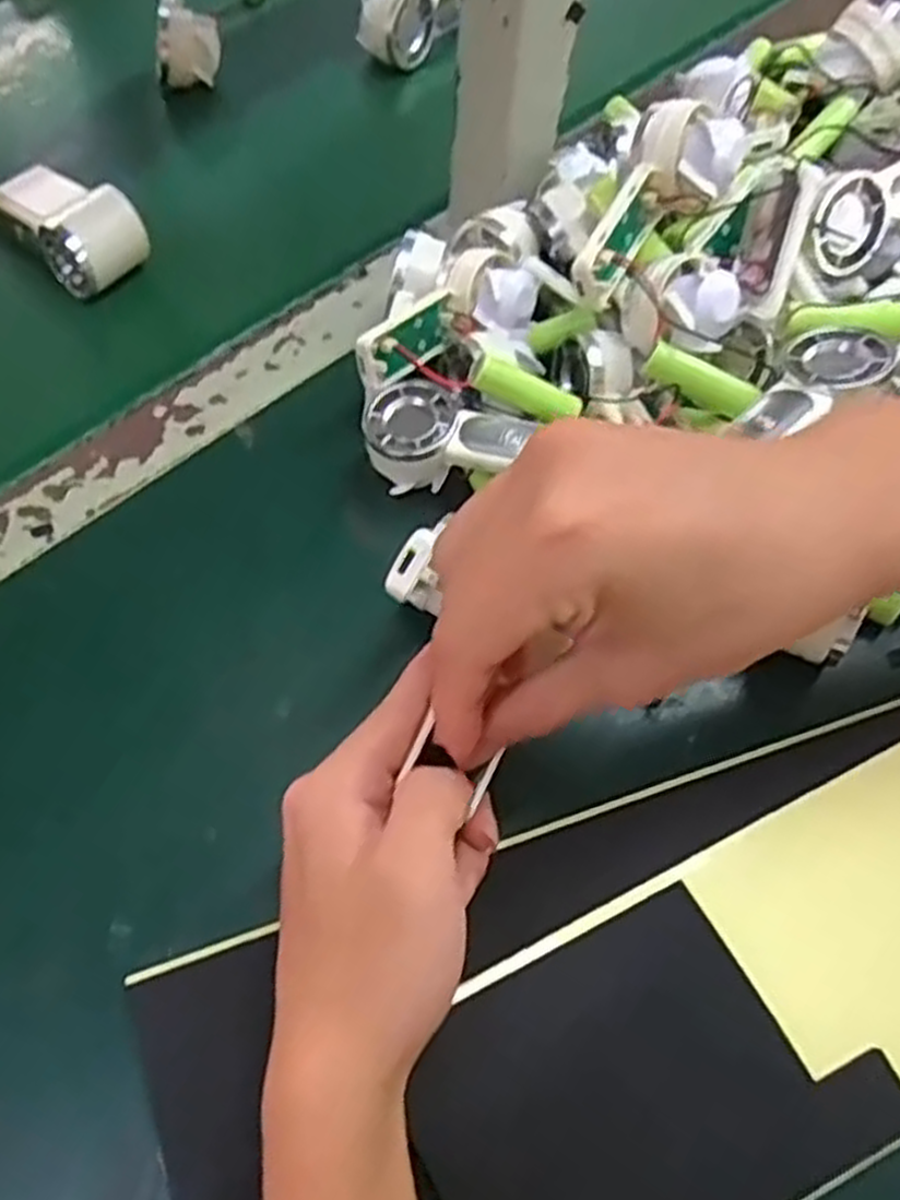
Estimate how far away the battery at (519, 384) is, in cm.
36.4
